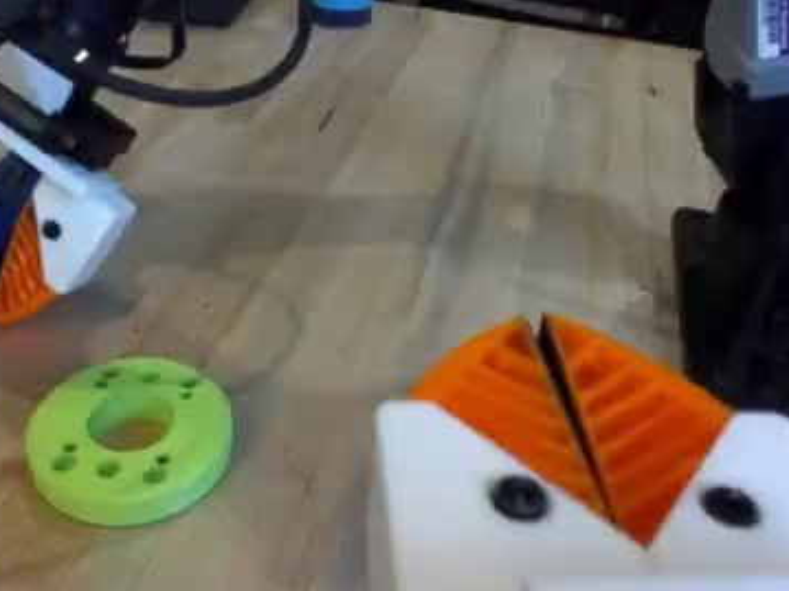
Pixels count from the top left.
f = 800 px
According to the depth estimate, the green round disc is 37.4 centimetres from the camera.
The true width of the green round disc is 8.8 centimetres.
